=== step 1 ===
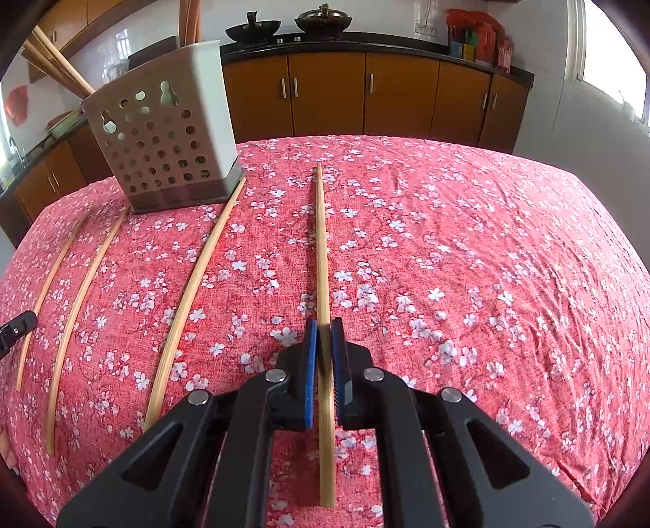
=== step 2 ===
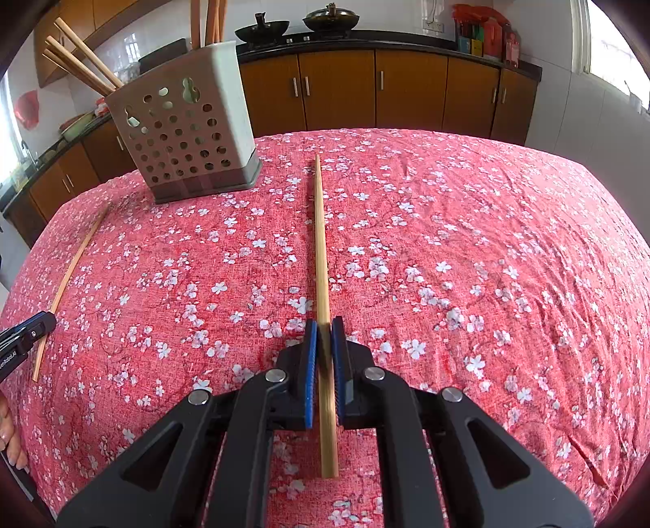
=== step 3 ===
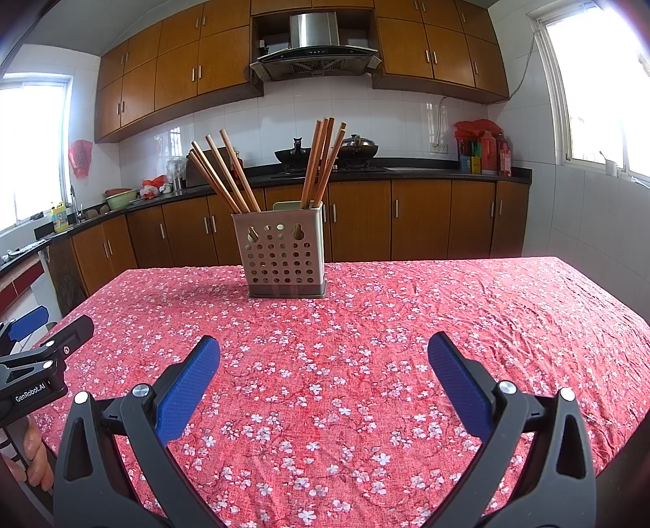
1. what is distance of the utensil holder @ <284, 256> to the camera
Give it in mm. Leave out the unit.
365
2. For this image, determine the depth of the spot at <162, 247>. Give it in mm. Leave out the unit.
1497
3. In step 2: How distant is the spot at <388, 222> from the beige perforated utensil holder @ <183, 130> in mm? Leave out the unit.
189
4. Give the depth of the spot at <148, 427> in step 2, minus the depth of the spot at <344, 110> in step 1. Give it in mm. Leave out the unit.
-1015
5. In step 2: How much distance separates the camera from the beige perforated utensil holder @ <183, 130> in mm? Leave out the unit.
169
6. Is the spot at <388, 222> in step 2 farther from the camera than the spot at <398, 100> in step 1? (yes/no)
No.
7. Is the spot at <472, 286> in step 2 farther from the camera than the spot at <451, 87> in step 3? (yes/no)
No.
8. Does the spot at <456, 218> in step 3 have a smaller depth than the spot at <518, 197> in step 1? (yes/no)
No.
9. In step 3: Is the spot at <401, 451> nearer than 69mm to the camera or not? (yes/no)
No.
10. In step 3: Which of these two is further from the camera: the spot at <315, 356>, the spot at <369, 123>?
spot at <369, 123>
